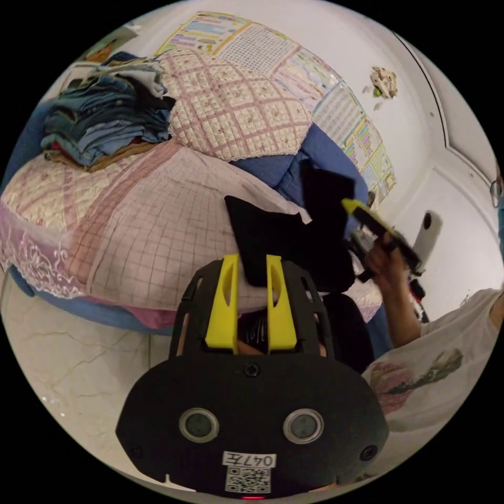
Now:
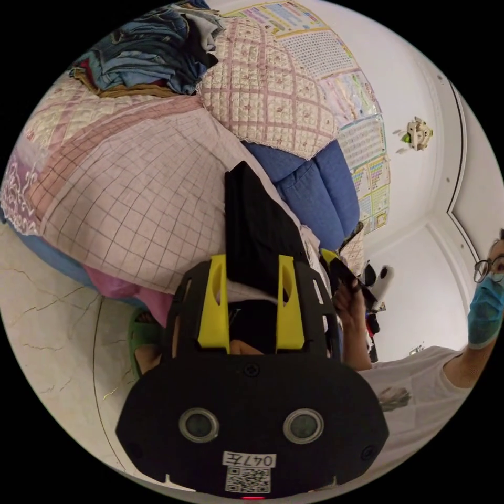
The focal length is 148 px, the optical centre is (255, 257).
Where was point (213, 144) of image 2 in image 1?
[204, 177]
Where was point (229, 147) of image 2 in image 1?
[220, 172]
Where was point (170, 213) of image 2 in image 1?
[187, 250]
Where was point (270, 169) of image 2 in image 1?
[265, 177]
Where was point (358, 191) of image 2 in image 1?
[356, 162]
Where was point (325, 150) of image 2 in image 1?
[307, 138]
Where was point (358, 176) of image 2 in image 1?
[350, 148]
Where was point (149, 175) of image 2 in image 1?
[160, 225]
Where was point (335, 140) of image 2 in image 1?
[313, 124]
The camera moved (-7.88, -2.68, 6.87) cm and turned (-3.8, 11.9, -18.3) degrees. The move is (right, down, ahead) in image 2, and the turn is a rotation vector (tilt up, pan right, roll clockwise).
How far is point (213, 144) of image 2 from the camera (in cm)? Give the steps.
Match in image 1: (204, 177)
Lens distortion: too large to triangulate
Depth by eye ~ 90.2 cm
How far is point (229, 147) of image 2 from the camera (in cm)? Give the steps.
Match in image 1: (220, 172)
Lens distortion: too large to triangulate
Depth by eye ~ 117.4 cm
